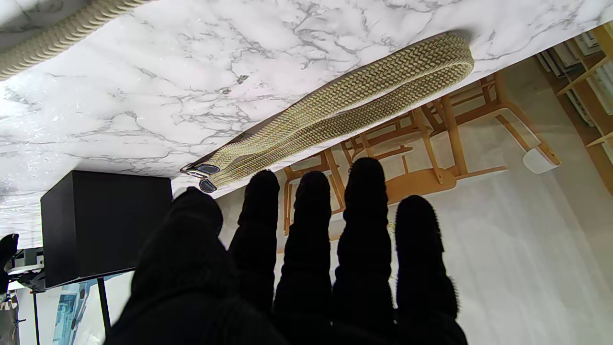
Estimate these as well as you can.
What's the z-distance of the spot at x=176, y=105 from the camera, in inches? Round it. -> 11 inches
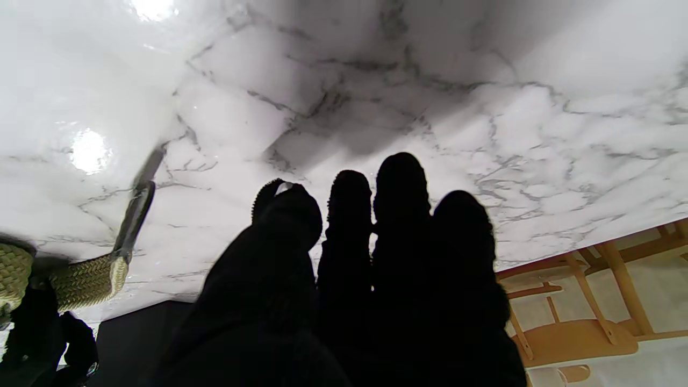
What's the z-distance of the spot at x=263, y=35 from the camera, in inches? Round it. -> 3 inches
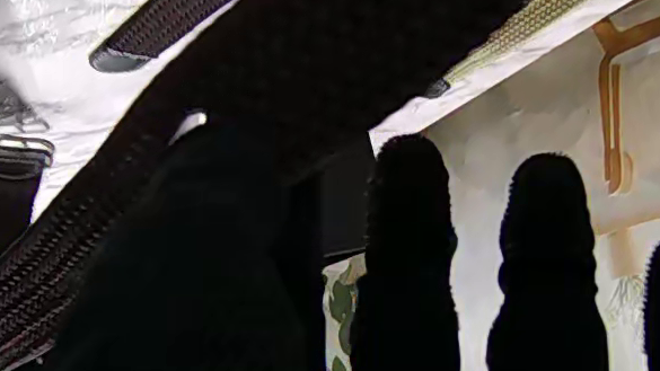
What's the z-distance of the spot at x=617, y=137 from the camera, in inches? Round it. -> 25 inches
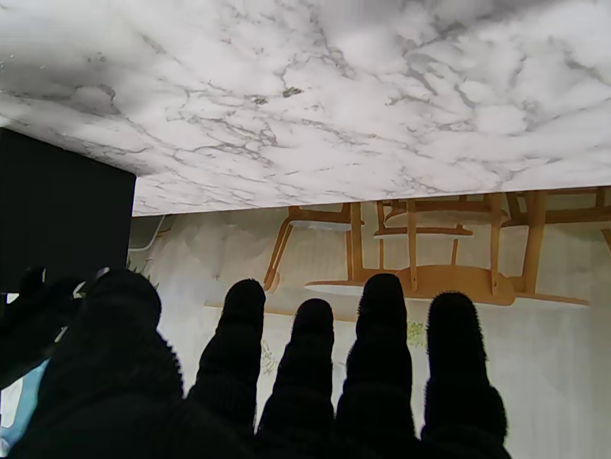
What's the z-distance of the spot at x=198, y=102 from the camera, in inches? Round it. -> 9 inches
